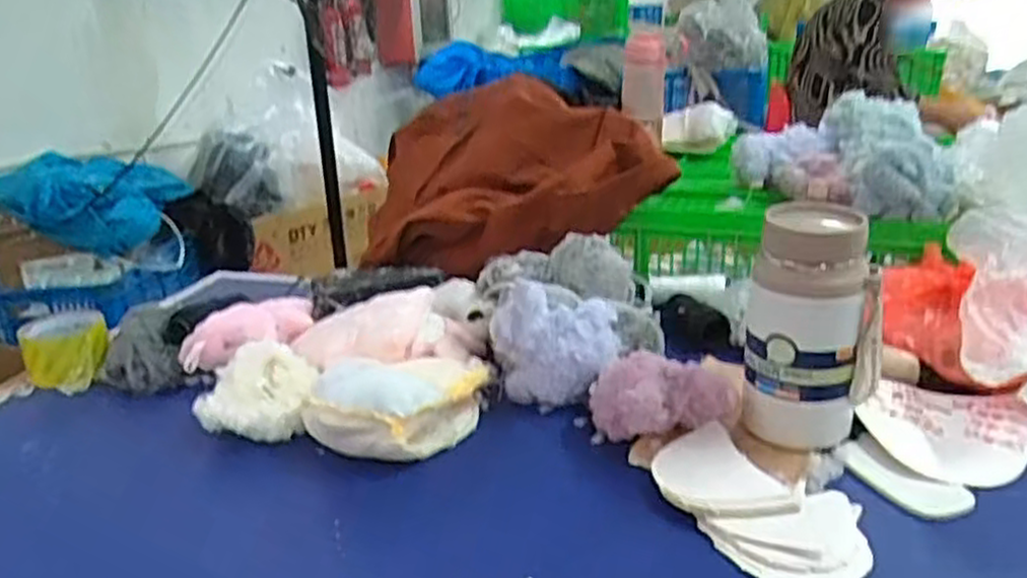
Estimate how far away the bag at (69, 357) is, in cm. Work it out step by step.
Opposite edges: (17, 338), (109, 338)
Actual size ≈ 10.7 cm
Size in the image = 109 − 17 = 92 px
Focal length ≈ 790 px
Distance from the camera = focal length × actual size ÷ size in the image = 790 × 10.7 ÷ 92 = 91.9 cm
